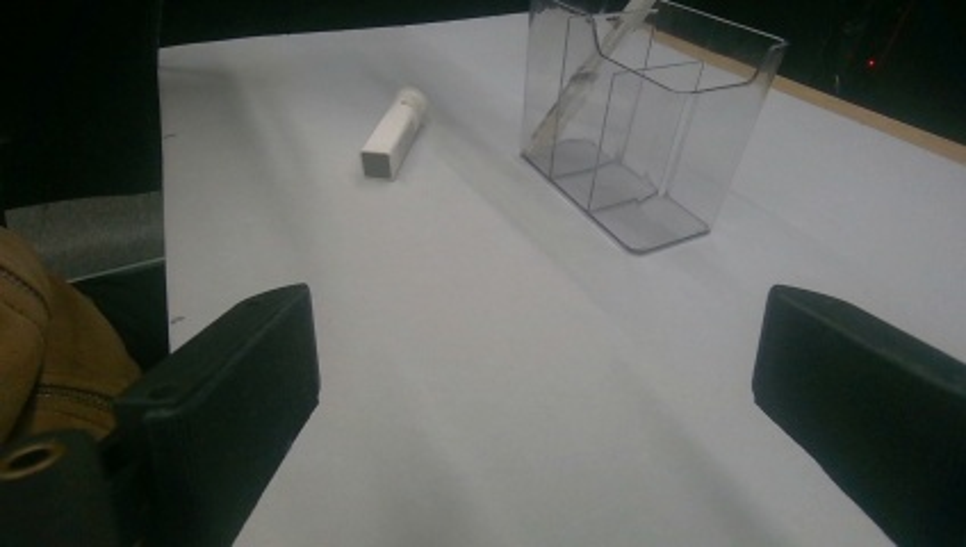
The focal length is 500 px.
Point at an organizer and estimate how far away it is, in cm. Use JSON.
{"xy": [648, 78], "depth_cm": 21.4}
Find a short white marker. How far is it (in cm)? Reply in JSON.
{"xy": [390, 140], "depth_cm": 30.9}
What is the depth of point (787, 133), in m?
0.387
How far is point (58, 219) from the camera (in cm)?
138.9
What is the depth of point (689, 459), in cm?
17.4
